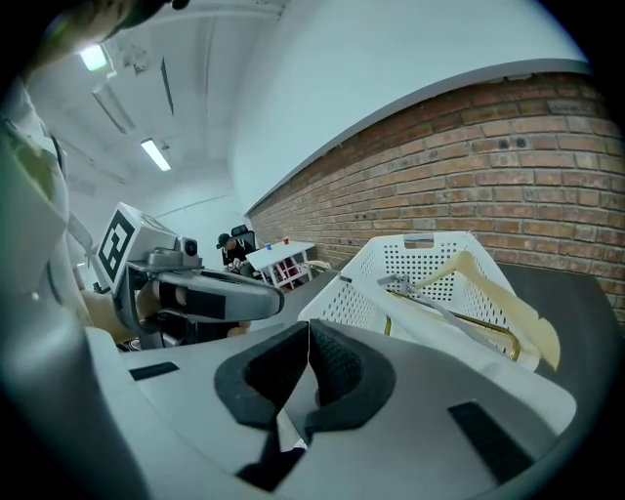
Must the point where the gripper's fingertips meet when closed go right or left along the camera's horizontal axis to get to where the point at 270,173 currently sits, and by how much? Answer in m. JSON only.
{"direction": "left", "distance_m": 0.398}

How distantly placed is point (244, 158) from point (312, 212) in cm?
170.3

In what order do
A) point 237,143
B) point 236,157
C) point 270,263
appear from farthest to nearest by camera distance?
point 236,157
point 237,143
point 270,263

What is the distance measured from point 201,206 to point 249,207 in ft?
5.691

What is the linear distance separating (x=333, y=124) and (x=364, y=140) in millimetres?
186

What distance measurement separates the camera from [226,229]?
367.5 cm

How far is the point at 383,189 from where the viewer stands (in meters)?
0.707

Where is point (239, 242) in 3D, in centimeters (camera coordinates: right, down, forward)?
(-112.2, -7.5, 225.7)

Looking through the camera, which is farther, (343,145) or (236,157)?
(236,157)

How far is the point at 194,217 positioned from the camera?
126.99 inches

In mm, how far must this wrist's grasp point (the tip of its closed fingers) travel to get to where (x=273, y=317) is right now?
471

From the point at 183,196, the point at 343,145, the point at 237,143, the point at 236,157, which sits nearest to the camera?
the point at 343,145

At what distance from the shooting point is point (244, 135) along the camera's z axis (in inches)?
67.99

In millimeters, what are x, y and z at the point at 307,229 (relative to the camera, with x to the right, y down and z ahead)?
(-23, -179, 1516)

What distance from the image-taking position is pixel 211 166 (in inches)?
128.26

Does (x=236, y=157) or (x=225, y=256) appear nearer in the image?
(x=225, y=256)

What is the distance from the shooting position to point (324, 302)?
219 mm

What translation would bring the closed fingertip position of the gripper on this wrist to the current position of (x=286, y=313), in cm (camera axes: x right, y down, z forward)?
(-7.7, 19.4, 41.0)

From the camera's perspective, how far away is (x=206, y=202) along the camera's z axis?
334.4 centimetres

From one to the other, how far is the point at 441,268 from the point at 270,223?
247.3 centimetres

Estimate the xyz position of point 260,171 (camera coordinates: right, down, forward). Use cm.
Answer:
(-61.2, -94.9, 167.9)

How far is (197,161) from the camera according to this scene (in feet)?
9.595

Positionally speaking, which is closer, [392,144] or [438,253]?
[438,253]

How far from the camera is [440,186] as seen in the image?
47.0 centimetres

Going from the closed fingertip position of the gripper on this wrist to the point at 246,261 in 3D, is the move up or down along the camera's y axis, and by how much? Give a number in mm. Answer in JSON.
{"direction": "down", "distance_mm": 161}

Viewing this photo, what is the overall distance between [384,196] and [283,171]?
0.899 metres

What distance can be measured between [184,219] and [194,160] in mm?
1505
